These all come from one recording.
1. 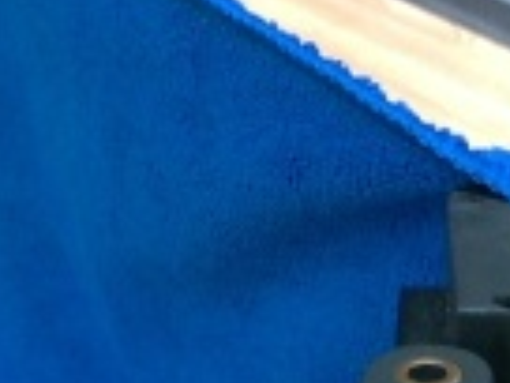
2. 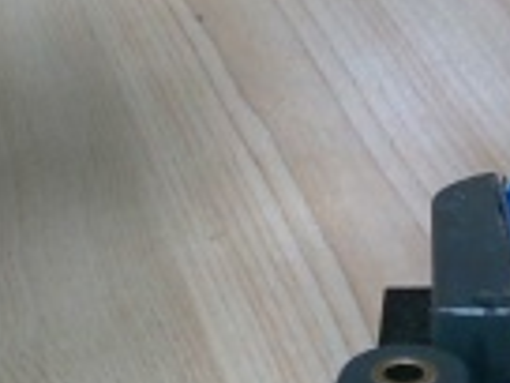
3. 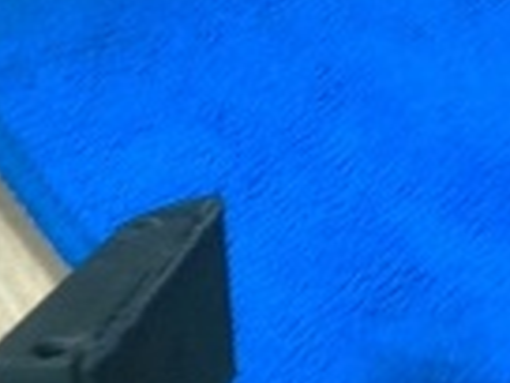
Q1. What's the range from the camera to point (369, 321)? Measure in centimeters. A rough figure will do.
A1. ~13 cm

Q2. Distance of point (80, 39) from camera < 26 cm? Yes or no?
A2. yes

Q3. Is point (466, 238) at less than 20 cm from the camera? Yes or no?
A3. yes

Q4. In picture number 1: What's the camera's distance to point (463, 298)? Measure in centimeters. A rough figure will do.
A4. ~8 cm

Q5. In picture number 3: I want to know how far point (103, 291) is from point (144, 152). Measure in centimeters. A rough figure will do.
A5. ~9 cm

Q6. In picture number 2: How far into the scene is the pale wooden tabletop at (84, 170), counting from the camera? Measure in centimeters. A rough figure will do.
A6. ~19 cm

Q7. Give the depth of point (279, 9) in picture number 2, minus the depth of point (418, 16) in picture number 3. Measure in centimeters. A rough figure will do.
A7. 5 cm

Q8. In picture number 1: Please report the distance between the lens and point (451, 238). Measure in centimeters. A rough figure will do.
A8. ~9 cm

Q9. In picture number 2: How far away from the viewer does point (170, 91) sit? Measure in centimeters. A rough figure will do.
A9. ~20 cm

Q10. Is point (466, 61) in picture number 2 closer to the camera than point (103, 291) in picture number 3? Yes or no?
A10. no

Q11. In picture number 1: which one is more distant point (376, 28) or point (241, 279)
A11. point (376, 28)

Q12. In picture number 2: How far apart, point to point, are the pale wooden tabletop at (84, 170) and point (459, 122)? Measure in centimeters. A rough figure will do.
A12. ~8 cm

